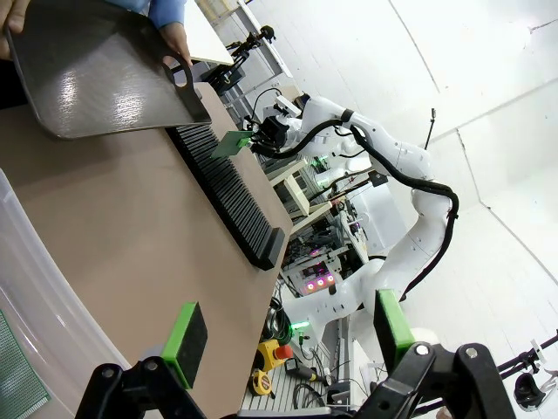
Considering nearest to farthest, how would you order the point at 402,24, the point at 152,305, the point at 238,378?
the point at 152,305, the point at 238,378, the point at 402,24

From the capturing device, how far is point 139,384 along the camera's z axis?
0.09 meters

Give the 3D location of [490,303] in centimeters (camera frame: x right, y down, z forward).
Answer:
(227.6, 95.6, 277.3)

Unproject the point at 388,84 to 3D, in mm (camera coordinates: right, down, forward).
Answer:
(1475, -1744, 3833)

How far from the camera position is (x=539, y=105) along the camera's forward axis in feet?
11.32

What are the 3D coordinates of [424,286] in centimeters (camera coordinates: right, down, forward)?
(184.2, 91.6, 364.7)

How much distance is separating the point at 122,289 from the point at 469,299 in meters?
3.63

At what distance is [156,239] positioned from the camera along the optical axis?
495 millimetres

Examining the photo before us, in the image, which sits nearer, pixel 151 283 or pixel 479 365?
pixel 479 365

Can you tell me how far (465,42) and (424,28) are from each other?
629mm

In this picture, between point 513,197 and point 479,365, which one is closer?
point 479,365

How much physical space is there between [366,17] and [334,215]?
273.9 cm

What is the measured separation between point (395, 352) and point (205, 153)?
0.69 meters

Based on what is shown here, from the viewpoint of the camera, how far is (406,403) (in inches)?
3.07

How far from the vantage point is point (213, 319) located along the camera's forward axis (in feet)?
1.74

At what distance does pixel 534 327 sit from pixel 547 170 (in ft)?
9.90

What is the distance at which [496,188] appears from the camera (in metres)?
4.18

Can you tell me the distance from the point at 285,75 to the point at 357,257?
90.29 inches

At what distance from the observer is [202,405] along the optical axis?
16.12 inches

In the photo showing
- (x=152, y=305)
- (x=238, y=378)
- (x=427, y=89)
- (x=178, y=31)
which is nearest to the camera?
(x=152, y=305)

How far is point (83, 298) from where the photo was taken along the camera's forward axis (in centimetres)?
32.3

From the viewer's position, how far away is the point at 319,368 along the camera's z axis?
43.29 inches

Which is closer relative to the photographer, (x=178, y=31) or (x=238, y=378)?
(x=238, y=378)
